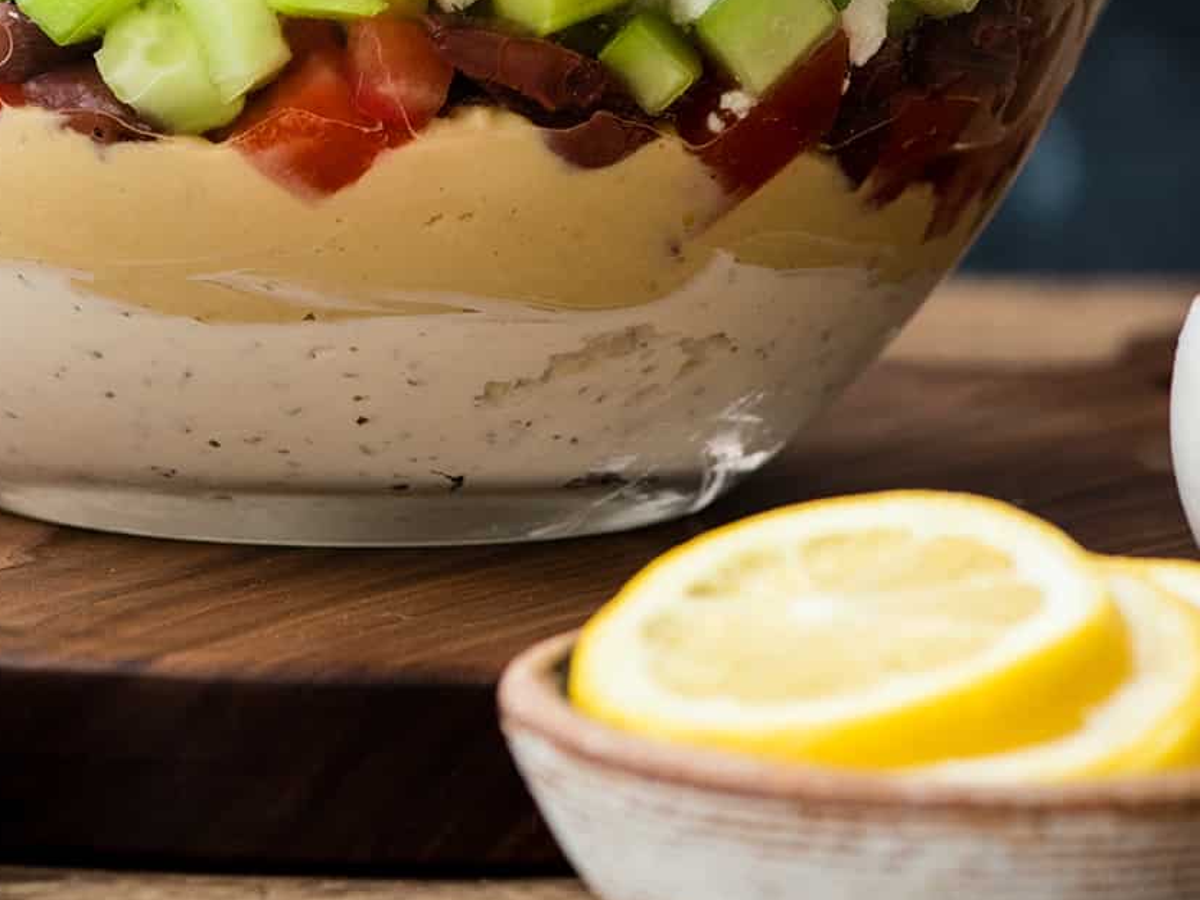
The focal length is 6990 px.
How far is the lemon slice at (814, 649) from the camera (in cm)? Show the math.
Edge pixels: (571, 652), (1132, 652)
Real span ~ 6.8 cm
Span in pixels = 1132 - 571 = 561 px
Depth = focal length * real span / span in pixels = 6990 * 6.8 / 561 = 84.7 cm
